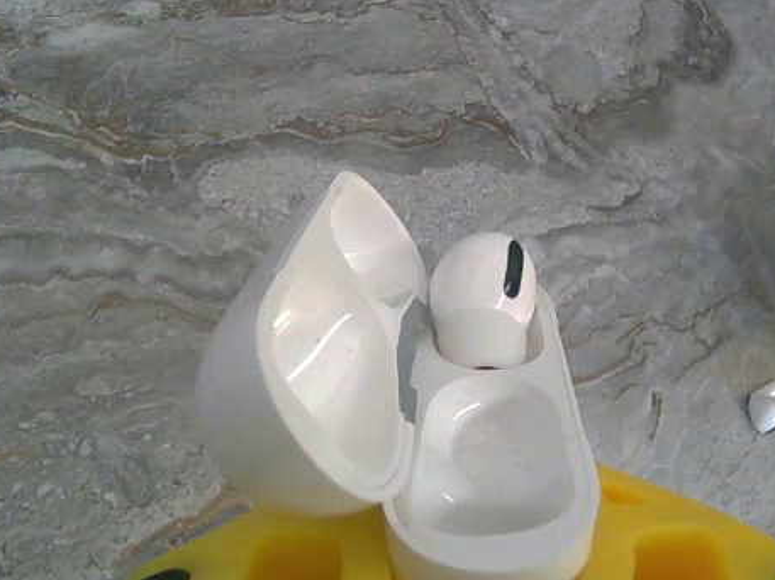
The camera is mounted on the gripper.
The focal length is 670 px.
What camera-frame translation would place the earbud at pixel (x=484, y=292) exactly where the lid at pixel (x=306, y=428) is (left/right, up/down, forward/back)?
Left: 1.6 cm; down: 1.1 cm; back: 2.1 cm.
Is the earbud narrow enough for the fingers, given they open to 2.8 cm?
Yes.
